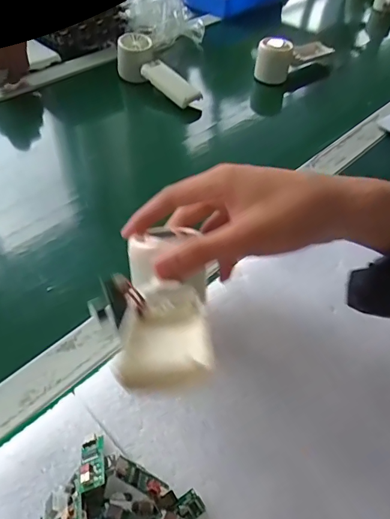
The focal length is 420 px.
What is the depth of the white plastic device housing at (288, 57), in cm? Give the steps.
Edges: (258, 44), (334, 51)
Actual size ~ 13.2 cm
Size in pixels = sqrt((334 - 258)**2 + (51 - 44)**2) = 76 px
Distance = focal length * actual size / size in pixels = 420 * 13.2 / 76 = 72.9 cm
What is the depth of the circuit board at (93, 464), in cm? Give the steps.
Edges: (92, 435), (92, 489)
Actual size ~ 3.3 cm
Size in pixels = 489 - 435 = 54 px
Distance = focal length * actual size / size in pixels = 420 * 3.3 / 54 = 25.7 cm
